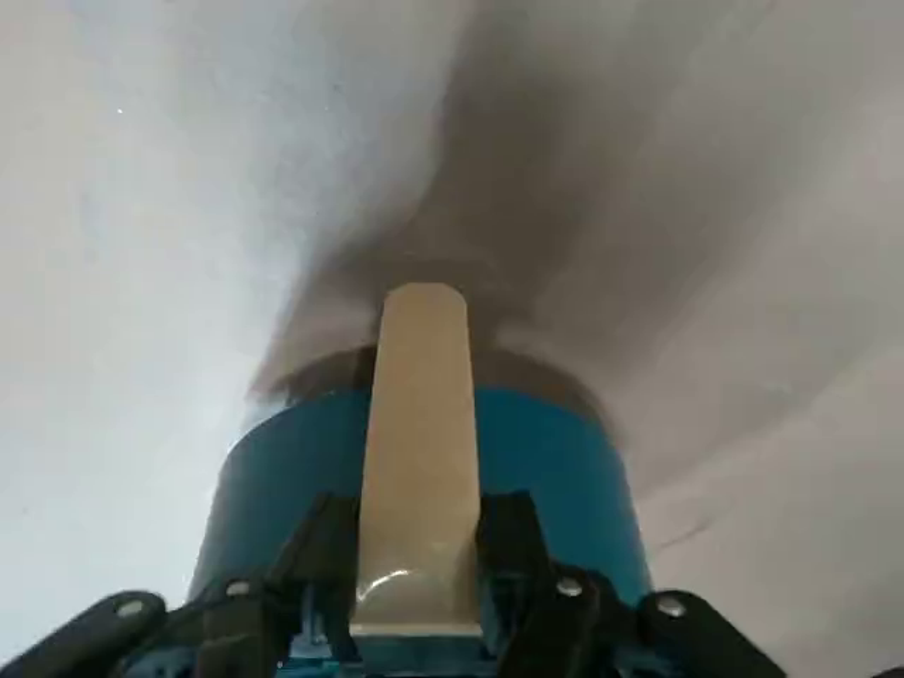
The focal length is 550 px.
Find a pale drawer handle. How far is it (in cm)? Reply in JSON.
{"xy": [421, 452], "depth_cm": 13.9}
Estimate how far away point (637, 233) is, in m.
0.214
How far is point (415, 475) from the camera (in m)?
0.134
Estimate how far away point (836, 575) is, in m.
0.457
